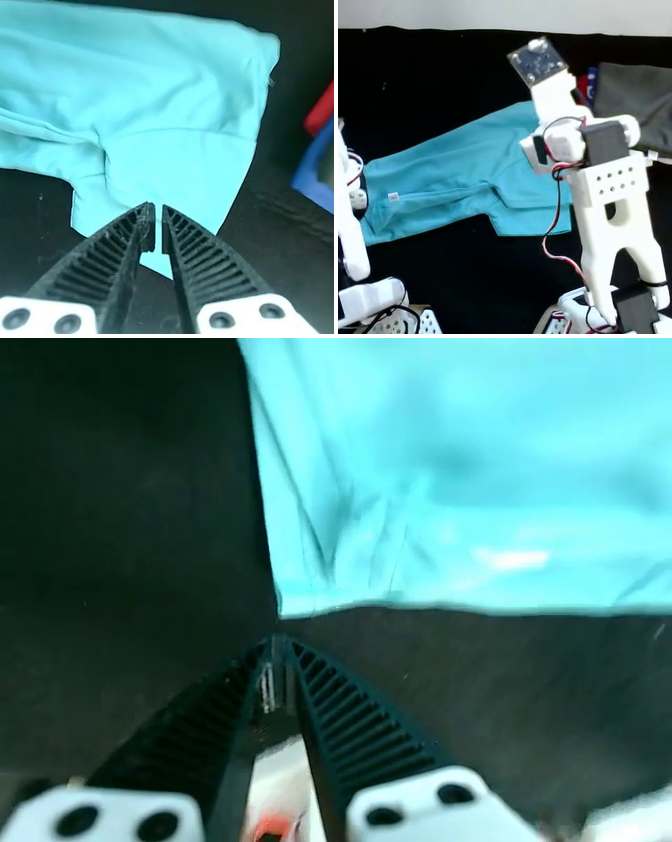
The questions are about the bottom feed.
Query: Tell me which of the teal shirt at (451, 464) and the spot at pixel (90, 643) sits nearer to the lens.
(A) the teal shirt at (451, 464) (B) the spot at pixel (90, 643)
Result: A
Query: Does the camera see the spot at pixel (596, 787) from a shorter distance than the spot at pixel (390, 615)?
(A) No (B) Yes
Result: A
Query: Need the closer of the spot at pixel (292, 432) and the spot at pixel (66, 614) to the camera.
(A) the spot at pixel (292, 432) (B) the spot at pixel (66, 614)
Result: A
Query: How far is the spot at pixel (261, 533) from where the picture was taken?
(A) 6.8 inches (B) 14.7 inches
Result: A
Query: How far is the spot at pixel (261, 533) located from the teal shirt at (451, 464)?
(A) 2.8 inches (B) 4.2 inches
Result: A
